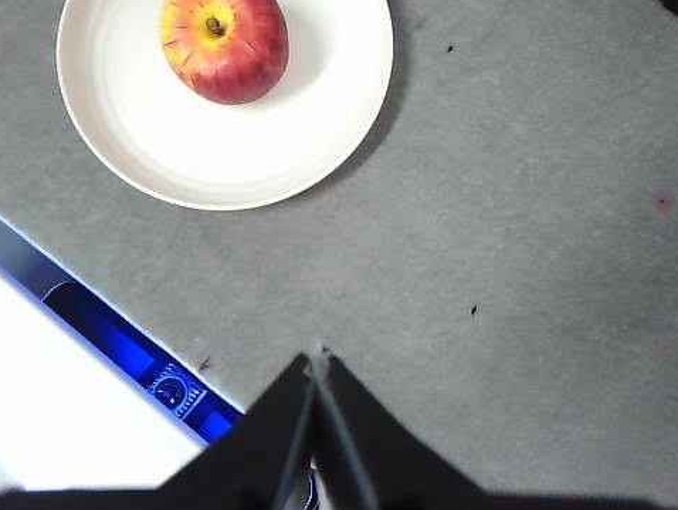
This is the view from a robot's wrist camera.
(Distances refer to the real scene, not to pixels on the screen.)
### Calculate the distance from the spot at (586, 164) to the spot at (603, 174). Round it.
It comes to 1 centimetre.

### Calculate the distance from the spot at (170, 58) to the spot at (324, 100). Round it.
It comes to 9 centimetres.

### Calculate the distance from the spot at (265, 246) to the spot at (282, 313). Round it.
It comes to 4 centimetres.

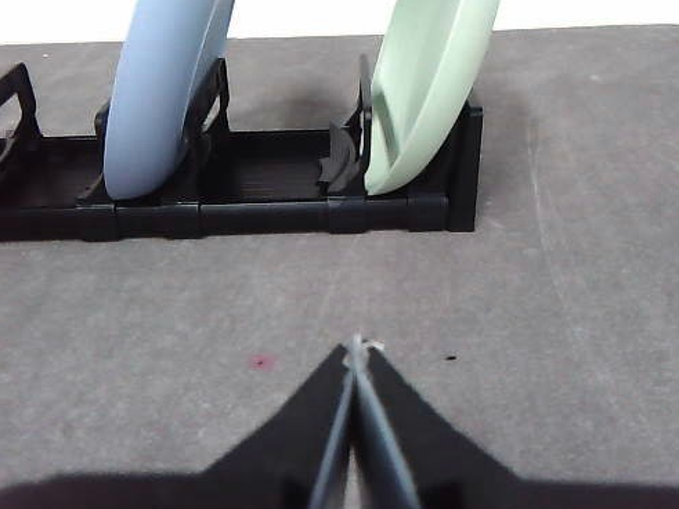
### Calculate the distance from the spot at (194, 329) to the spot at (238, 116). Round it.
It comes to 27 centimetres.

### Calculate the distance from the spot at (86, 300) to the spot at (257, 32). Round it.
It comes to 47 centimetres.

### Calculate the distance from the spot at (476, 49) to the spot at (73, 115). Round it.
It comes to 39 centimetres.

